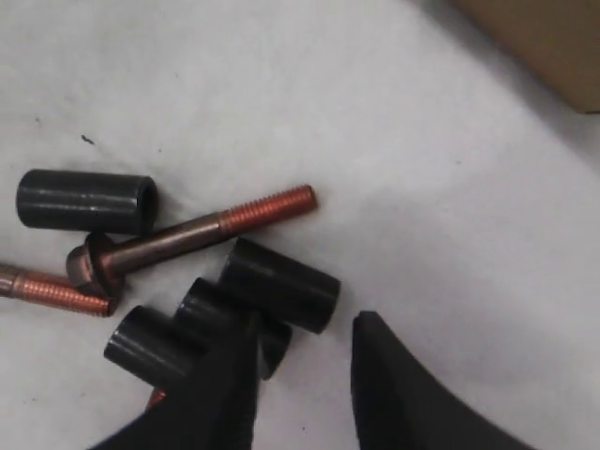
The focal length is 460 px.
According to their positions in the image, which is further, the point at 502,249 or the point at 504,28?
the point at 502,249

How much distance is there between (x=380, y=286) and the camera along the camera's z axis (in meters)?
0.14

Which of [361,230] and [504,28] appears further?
[361,230]

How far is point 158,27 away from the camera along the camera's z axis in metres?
0.13

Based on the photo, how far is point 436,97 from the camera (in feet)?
0.42

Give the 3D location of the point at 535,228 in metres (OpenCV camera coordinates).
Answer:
(0.068, 0.007, 0.137)

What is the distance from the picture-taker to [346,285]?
142 mm

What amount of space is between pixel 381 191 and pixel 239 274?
0.05m

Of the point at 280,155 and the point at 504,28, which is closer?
the point at 504,28

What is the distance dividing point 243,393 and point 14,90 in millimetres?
106

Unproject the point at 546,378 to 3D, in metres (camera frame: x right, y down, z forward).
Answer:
(0.077, 0.056, 0.149)

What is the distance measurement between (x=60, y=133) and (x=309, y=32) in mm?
76

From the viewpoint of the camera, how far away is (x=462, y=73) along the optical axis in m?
0.13

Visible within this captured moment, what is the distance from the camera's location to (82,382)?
15.1 centimetres

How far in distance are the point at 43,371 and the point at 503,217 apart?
0.15m

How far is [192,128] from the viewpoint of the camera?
13.2cm

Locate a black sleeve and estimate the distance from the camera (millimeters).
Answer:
[282,284], 129 millimeters

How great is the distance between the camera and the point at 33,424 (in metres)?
0.15
